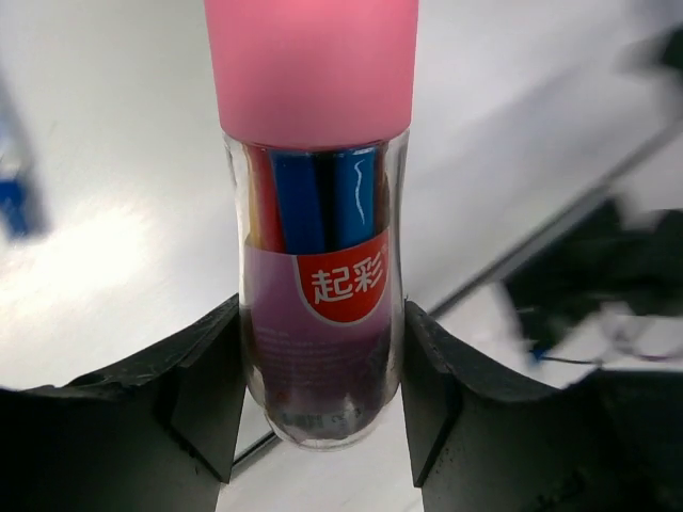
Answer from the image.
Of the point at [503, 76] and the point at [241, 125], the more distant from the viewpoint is the point at [503, 76].
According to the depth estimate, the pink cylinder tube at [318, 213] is 9.1 cm from the camera.
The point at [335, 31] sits 7.4 cm from the camera.
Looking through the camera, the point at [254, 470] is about 34.2 cm away.
